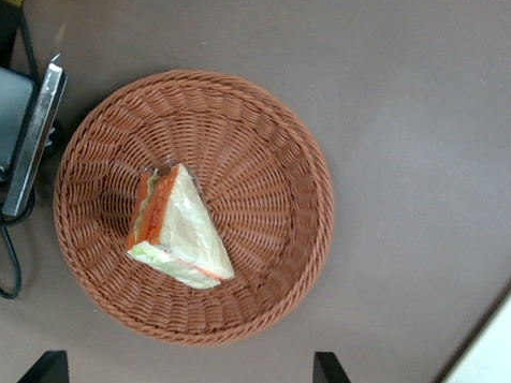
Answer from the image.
With the gripper at the image centre, which of its sides is more likely to bump the sandwich at x=173, y=234, left or right?
left
Would shoving the sandwich at x=173, y=234 rightward bring it closer to the middle of the picture?
yes
